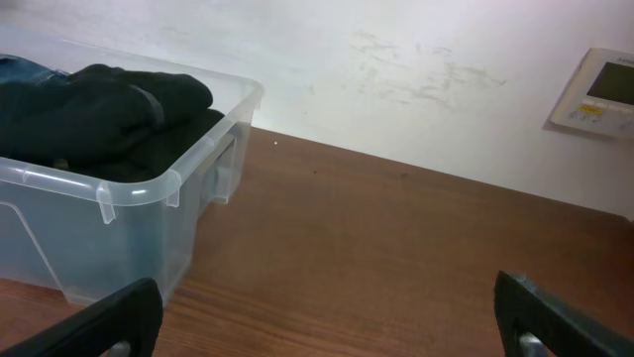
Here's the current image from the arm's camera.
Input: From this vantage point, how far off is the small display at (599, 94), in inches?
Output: 19.9 in
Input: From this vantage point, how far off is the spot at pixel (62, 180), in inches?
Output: 7.0 in
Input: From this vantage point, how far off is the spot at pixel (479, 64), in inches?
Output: 20.7 in
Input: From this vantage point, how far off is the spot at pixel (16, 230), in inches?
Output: 8.6 in
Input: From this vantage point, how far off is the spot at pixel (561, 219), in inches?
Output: 22.0 in
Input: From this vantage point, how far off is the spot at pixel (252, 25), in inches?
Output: 21.9 in
